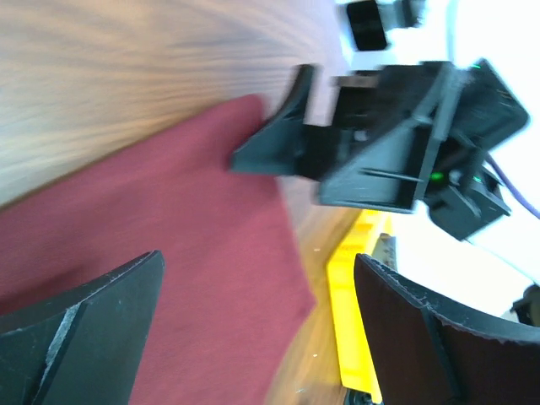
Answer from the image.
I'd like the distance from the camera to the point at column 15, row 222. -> About 133 millimetres.
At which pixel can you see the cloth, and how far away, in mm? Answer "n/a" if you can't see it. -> column 169, row 245, 205 millimetres
